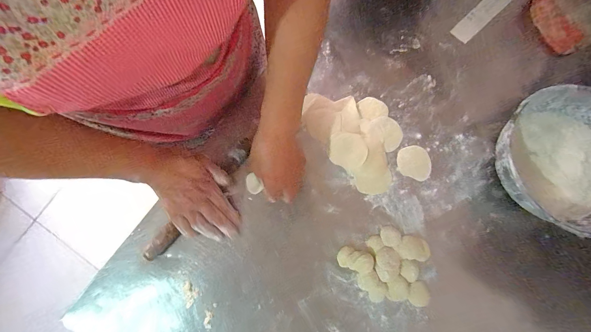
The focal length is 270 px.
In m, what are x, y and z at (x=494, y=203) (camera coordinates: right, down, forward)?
(0.341, 0.065, 0.462)

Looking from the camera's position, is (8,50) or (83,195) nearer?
(8,50)

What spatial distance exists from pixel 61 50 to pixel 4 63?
2.9cm

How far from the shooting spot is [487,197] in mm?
463

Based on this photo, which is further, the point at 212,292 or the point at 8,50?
the point at 212,292

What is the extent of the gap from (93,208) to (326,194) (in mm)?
1498

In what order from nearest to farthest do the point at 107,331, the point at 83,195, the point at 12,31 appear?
the point at 12,31 → the point at 107,331 → the point at 83,195

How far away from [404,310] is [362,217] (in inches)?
6.16

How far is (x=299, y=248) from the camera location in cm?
46.4

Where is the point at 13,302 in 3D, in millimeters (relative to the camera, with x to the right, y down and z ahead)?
(-1500, 727, 1438)

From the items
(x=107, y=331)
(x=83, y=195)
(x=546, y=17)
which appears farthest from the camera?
(x=83, y=195)

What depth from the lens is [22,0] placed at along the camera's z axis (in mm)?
146

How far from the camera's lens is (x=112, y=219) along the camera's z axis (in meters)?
1.451

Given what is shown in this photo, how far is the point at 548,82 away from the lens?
482 mm

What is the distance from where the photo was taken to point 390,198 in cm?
46.7

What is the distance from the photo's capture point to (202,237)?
450 millimetres

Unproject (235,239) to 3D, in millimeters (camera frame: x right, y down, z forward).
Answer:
(-102, 125, 457)

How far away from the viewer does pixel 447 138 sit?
487mm

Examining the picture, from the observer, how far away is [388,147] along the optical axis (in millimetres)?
482

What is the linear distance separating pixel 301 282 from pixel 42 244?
193.2 cm

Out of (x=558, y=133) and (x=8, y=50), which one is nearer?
(x=8, y=50)

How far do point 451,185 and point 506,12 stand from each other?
0.394 m

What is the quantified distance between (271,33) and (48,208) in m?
1.576
